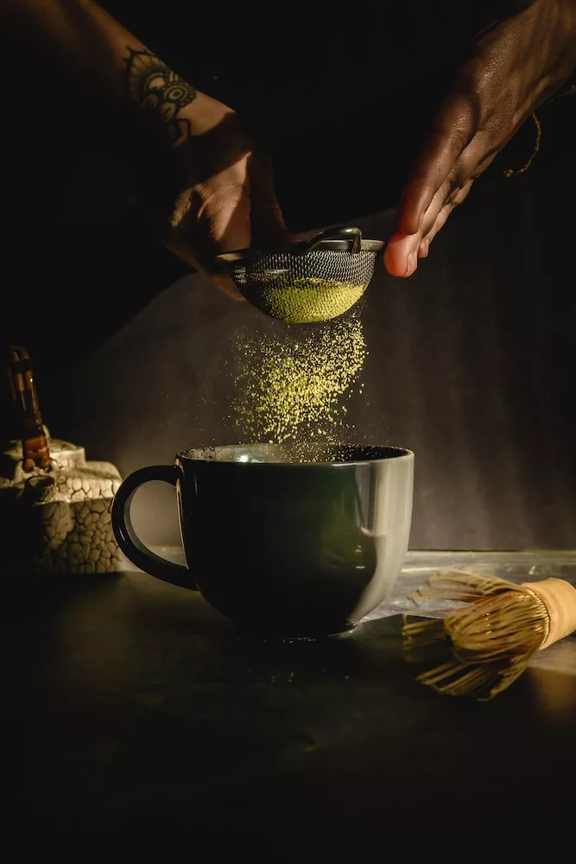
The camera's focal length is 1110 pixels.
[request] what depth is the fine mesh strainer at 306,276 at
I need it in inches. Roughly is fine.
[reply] 22 inches
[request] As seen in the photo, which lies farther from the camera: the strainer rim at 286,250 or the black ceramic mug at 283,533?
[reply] The strainer rim
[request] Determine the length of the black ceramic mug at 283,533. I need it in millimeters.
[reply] 125 millimeters
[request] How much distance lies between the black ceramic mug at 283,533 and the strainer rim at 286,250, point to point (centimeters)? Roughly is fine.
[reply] 15 centimeters
